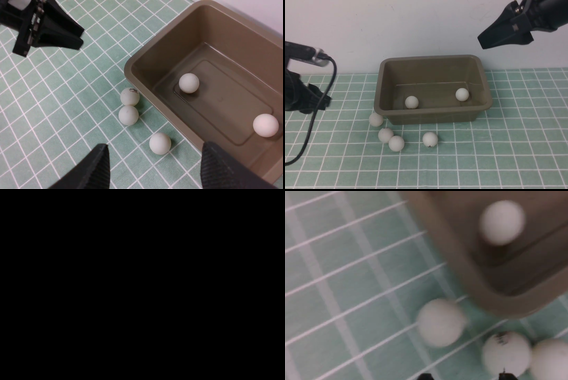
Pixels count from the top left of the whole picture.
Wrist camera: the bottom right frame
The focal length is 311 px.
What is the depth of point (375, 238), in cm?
30.8
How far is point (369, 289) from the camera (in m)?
0.290
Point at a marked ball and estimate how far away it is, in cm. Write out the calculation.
Pixel: (506, 353)
Opposite edges: (481, 352), (531, 354)
Size in the image = √((531 − 481)² + (354 − 352)²) = 50 px
Physical size ≈ 4.5 cm
Distance from the camera = focal length × physical size / size in the image = 311 × 4.5 / 50 = 28.0 cm
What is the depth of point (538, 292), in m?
0.208
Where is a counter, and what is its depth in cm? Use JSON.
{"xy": [324, 293], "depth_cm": 28.4}
